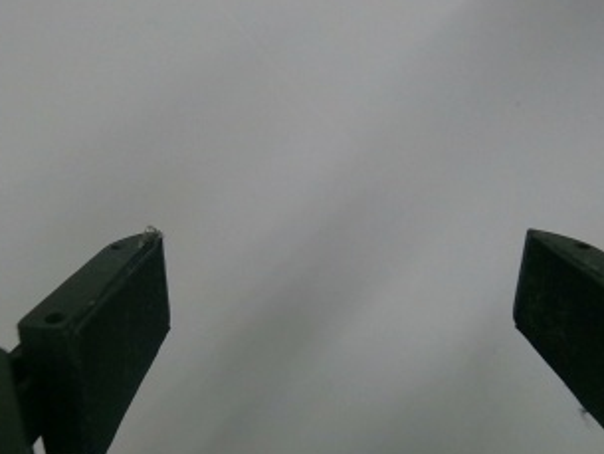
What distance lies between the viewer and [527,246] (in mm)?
95

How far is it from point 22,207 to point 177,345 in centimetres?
8.9

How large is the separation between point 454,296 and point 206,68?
14.7 cm

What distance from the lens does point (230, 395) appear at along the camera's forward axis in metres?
0.147

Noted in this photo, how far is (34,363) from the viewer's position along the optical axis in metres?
0.063

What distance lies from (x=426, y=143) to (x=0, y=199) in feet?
0.592

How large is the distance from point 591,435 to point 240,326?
124 millimetres

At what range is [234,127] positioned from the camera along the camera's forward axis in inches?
7.40

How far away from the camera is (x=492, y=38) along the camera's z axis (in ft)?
0.672

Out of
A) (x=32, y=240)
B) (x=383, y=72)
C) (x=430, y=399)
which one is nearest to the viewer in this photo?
(x=430, y=399)

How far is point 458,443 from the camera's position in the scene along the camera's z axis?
5.58 inches

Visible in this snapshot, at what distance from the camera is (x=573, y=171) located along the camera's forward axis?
0.179 m

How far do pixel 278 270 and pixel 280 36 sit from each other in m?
0.116

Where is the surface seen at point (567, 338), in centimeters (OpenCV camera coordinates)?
(5.2, 2.2, 8.5)

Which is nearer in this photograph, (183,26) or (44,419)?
(44,419)

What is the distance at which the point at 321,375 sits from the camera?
0.150m

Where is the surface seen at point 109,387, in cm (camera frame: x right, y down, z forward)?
(-3.3, 2.7, 7.2)

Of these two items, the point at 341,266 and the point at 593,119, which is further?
the point at 593,119

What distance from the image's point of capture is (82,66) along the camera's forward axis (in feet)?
0.658

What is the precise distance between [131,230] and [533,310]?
14.2 cm

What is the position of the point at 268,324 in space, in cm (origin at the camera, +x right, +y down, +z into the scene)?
(-1.2, 3.5, 15.6)

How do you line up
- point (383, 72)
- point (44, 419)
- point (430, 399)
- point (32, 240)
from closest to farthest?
1. point (44, 419)
2. point (430, 399)
3. point (32, 240)
4. point (383, 72)
